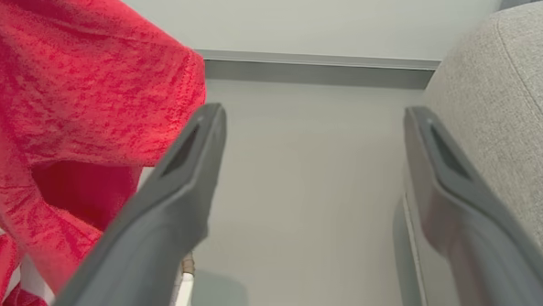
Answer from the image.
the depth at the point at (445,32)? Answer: About 66.7cm.
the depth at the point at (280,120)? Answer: About 73.7cm.
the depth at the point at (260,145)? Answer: About 70.3cm.
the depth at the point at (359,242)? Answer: About 59.0cm.
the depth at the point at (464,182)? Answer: About 8.1cm.
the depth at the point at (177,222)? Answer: About 8.6cm.
